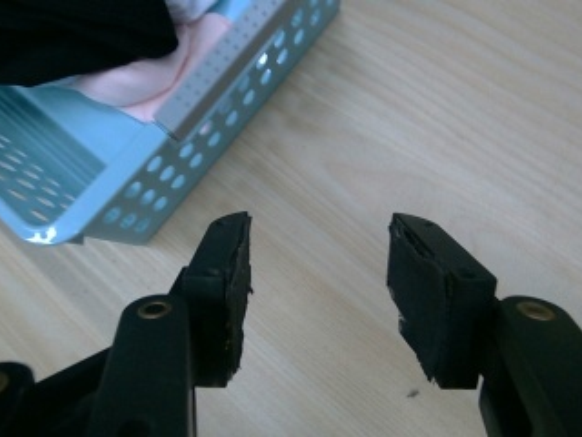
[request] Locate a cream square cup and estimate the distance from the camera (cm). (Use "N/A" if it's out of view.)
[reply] N/A
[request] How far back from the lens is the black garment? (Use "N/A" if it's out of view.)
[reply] Approximately 22.5 centimeters.
